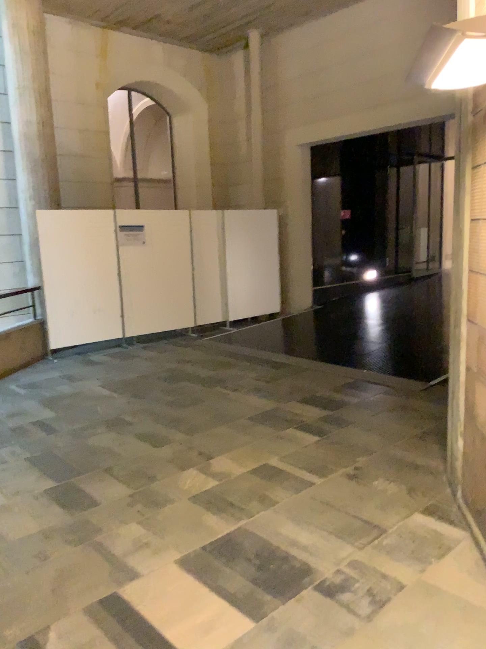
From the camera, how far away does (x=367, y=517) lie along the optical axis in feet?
9.61

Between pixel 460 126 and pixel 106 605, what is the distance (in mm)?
2981

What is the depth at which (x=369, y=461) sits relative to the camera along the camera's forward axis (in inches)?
142

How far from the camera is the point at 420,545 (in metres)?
2.66

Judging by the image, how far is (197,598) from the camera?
2326mm

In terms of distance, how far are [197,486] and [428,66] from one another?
103 inches

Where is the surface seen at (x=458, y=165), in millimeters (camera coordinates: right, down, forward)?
(1175, -865, 2945)

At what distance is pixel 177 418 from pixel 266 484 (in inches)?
55.9

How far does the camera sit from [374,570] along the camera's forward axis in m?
2.48

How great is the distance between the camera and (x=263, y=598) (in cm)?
231

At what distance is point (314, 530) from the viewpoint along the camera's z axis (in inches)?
111

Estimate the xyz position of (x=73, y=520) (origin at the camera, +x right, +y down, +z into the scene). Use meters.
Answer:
(-0.96, 1.11, 3.02)

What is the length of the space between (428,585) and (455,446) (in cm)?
85

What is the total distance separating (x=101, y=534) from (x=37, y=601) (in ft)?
1.76

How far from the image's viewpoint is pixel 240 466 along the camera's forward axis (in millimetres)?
3621

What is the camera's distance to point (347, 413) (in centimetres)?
455

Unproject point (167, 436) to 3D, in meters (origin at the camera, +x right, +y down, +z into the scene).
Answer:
(-0.60, 0.88, 4.19)
